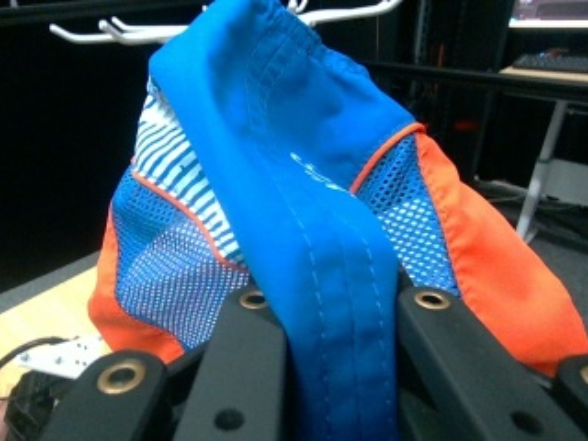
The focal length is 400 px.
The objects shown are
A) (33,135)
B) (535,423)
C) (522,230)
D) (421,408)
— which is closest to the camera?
(535,423)

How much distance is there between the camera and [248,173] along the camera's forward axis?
0.267 ft

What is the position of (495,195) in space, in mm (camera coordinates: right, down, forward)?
(1007, -125, 2032)

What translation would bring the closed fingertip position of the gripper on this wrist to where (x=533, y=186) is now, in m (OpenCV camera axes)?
(0.923, -0.139, 1.459)

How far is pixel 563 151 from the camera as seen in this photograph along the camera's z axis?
1.577m

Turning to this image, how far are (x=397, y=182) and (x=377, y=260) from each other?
0.173 feet

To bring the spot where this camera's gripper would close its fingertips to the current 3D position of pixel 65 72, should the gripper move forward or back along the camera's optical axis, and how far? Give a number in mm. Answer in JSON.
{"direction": "forward", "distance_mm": 979}

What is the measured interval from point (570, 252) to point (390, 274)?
192.5cm

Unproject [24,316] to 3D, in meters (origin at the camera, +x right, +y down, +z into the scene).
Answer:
(-0.411, 0.147, 0.592)

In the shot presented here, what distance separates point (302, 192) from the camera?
83 millimetres

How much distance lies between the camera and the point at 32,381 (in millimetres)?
371

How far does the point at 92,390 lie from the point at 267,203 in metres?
0.043

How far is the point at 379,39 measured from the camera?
1.675 metres

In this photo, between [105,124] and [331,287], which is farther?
[105,124]

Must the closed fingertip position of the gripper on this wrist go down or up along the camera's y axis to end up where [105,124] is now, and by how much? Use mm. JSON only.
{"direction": "up", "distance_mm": 310}

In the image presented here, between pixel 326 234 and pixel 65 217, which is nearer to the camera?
pixel 326 234

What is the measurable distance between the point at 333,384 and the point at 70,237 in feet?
4.781

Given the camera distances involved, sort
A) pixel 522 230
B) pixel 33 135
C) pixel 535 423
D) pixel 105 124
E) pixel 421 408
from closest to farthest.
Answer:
pixel 535 423, pixel 421 408, pixel 33 135, pixel 105 124, pixel 522 230

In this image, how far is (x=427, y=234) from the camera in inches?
4.54

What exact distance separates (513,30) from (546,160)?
0.482 m

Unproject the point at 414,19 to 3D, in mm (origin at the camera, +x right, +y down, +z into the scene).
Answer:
(526, -884, 1761)

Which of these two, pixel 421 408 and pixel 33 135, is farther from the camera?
pixel 33 135

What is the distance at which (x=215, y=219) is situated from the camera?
103mm

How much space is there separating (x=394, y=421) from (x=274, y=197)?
47 mm

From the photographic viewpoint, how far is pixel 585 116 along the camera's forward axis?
159.7 cm

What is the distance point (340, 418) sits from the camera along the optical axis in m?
0.070

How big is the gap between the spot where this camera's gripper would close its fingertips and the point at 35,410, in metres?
0.380
